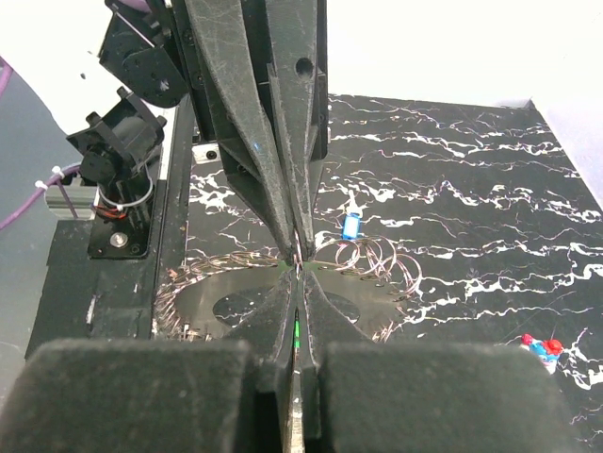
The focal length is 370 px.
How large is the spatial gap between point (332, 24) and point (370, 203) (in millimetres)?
321

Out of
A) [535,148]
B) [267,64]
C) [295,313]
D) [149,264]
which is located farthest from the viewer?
[535,148]

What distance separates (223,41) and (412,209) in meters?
0.47

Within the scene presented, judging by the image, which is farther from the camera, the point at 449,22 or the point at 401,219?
the point at 449,22

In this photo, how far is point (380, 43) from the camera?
66.5cm

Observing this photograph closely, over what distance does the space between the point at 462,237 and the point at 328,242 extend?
211 millimetres

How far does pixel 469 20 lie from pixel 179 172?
56.5 cm

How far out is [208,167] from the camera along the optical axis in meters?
0.55

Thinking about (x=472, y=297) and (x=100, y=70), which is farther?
(x=472, y=297)

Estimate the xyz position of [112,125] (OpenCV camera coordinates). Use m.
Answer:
(-0.194, -0.108, 0.376)

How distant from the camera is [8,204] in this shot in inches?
18.25

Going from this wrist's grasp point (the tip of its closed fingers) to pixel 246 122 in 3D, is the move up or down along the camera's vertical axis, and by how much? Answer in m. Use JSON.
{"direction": "up", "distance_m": 0.065}

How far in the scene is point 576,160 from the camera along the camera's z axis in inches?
27.71

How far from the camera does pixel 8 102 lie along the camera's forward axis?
553 mm

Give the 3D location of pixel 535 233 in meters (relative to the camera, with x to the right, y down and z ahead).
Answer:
(0.376, 0.005, 0.588)

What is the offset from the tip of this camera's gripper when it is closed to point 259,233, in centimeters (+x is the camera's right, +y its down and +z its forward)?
(-5.6, -1.5, 35.2)

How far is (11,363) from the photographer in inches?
14.60

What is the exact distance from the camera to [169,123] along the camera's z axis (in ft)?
1.92

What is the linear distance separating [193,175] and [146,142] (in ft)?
0.44

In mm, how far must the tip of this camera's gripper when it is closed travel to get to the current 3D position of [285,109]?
70

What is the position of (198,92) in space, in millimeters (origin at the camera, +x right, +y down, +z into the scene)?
(-52, -69, 185)

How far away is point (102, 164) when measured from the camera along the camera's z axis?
38.7 centimetres

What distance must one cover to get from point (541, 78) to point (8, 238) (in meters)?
0.97

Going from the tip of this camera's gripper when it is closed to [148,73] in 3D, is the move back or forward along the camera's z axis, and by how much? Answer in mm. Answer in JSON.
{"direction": "forward", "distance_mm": 117}

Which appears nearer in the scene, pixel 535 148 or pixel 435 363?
pixel 435 363

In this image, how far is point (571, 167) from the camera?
69.7 cm

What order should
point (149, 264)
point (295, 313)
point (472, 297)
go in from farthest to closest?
point (472, 297), point (149, 264), point (295, 313)
